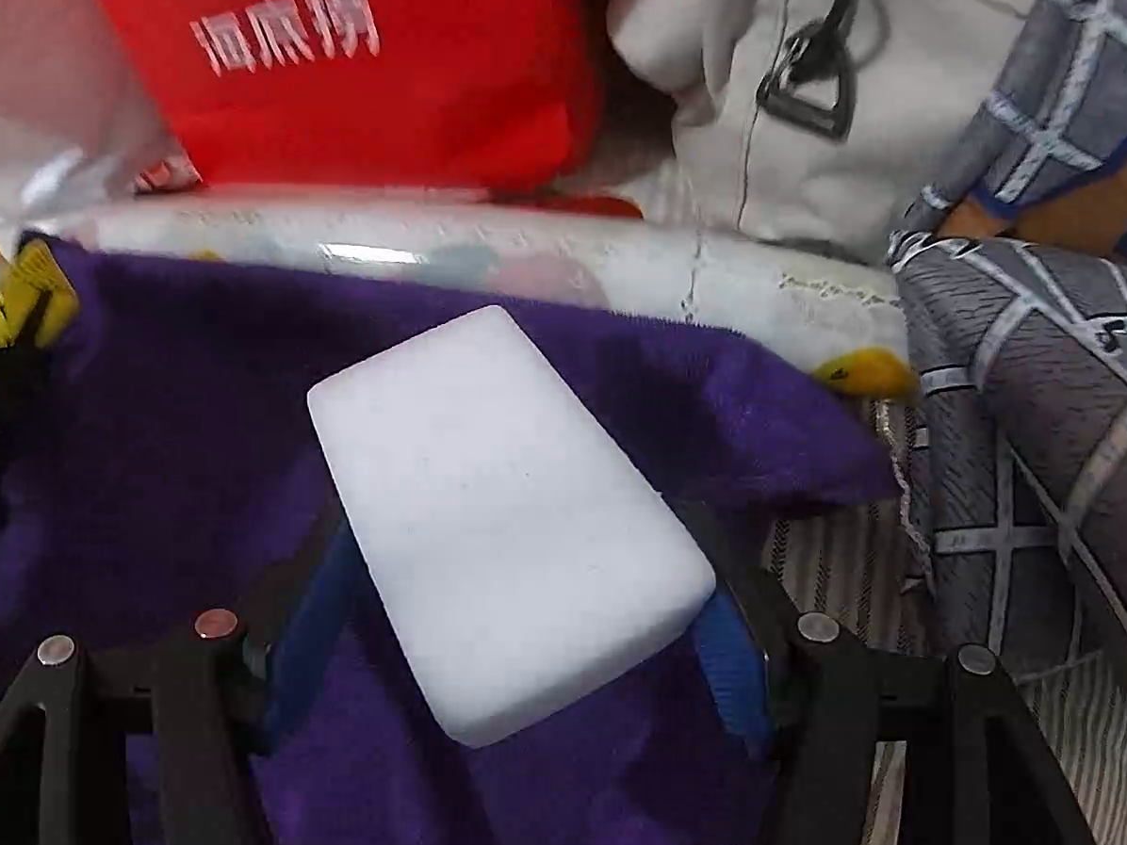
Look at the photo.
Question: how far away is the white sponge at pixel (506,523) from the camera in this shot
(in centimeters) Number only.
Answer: 9.0

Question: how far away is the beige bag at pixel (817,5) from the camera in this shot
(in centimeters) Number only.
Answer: 14.3

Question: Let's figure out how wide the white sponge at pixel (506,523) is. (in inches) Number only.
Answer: 1.8

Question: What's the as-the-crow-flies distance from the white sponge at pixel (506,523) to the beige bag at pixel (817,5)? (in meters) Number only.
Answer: 0.179

